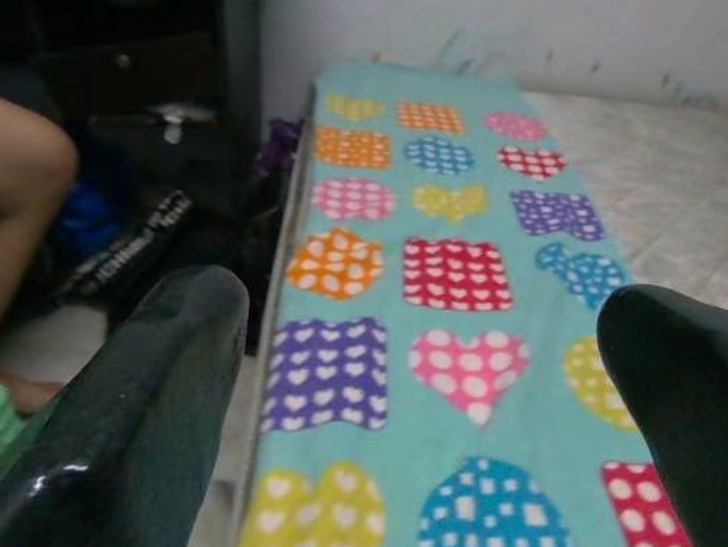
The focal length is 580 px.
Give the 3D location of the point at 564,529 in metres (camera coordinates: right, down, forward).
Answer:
(0.165, 0.210, 0.462)

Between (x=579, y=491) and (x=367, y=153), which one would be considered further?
(x=367, y=153)

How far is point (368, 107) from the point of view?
1.139 metres

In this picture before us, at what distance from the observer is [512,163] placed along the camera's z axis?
39.89 inches

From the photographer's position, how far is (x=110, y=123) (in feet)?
3.438

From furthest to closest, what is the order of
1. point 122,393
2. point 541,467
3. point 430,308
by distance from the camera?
1. point 430,308
2. point 541,467
3. point 122,393

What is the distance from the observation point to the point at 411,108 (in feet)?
3.811

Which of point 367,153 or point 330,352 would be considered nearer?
point 330,352

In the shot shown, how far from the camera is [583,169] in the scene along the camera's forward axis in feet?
3.413

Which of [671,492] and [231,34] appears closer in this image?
[671,492]

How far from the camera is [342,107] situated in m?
1.121

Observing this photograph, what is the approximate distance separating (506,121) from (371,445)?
86.2cm

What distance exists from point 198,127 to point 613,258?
75.7 cm

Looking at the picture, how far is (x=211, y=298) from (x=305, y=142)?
3.274ft

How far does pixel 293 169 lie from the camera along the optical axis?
1064 mm

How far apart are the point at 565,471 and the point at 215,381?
19.50 inches

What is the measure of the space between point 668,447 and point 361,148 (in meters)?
0.943

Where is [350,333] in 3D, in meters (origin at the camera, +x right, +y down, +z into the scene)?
(-0.013, 0.065, 0.621)

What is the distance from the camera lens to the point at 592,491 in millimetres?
494

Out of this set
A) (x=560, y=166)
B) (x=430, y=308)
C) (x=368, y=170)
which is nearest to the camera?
(x=430, y=308)

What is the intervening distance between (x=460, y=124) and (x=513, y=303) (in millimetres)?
544

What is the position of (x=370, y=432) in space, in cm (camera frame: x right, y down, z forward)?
(0.7, 14.4, 52.1)

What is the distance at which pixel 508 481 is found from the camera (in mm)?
494
